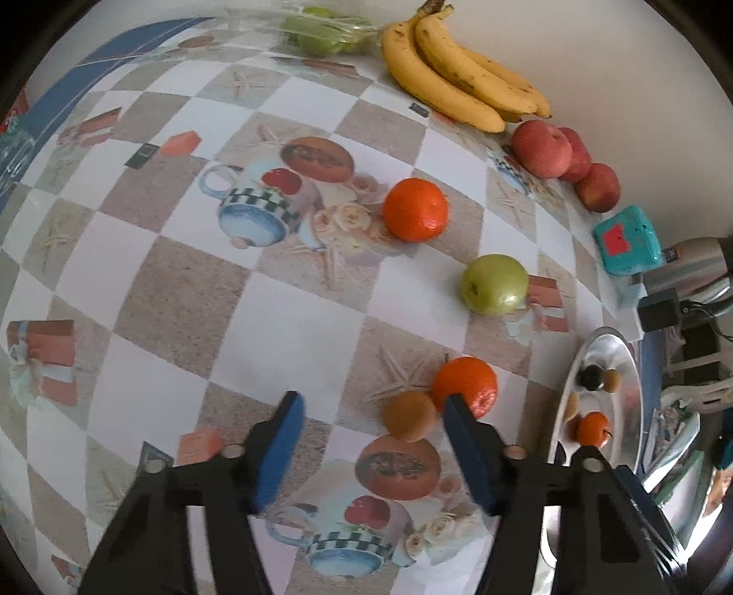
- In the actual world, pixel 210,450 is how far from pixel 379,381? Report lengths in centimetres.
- 9.7 cm
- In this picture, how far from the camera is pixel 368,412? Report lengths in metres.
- 0.144 m
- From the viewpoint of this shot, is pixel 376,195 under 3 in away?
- no
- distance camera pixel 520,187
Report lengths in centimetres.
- 23.6 cm
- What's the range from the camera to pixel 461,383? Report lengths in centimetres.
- 13.5 cm
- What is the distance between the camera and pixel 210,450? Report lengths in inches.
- 4.4 in
